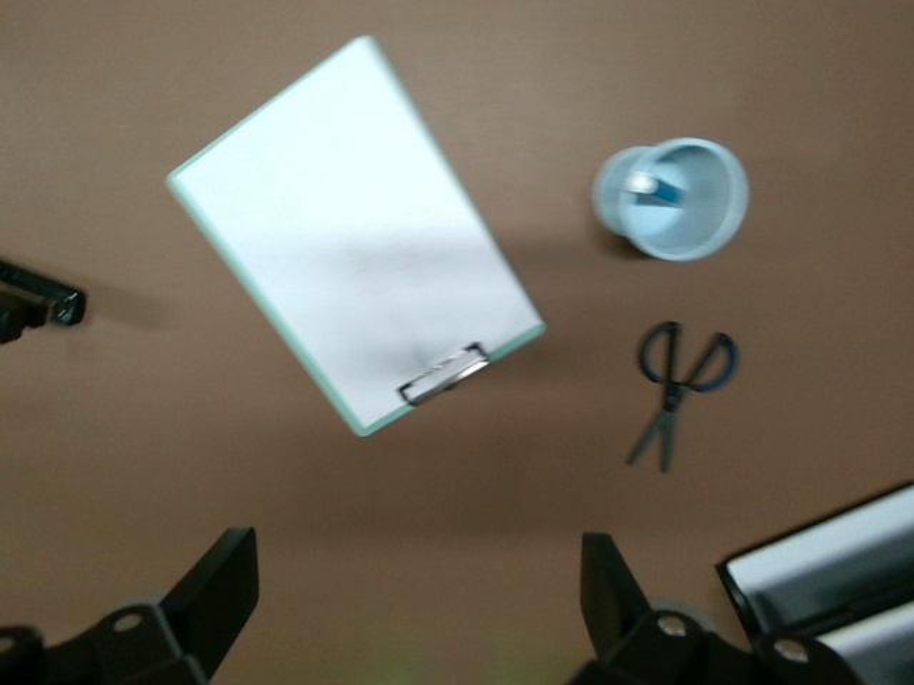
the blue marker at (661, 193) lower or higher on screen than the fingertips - Higher.
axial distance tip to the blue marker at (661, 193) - 0.323 metres.
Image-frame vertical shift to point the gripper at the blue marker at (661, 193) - Up.
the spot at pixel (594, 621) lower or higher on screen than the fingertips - Lower.
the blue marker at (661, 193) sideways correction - 0.185 metres to the right.
